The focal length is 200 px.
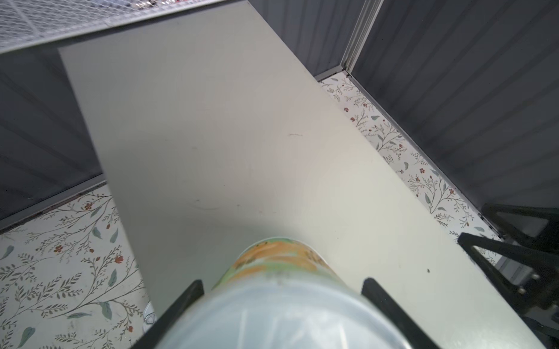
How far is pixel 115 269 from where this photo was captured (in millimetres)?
434

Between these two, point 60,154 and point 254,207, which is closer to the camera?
point 254,207

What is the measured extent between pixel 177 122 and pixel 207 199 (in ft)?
0.243

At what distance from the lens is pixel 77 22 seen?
0.676ft

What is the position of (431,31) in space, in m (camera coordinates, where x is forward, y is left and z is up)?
(0.525, -0.400, 0.353)

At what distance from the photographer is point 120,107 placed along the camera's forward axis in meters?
0.181

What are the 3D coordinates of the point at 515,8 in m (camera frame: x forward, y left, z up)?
(0.394, -0.469, 0.308)

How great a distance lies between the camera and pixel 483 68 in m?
0.471

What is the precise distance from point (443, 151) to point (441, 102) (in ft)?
0.480

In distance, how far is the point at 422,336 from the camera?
6.1cm

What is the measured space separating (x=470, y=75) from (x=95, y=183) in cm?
96.6

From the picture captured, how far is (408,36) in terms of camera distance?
22.71 inches

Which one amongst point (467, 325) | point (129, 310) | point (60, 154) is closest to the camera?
point (467, 325)

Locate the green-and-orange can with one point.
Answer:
[275, 263]

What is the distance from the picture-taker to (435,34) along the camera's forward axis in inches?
20.51

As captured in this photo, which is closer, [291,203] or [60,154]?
[291,203]

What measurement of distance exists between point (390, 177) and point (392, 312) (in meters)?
0.133

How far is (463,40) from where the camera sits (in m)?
0.480
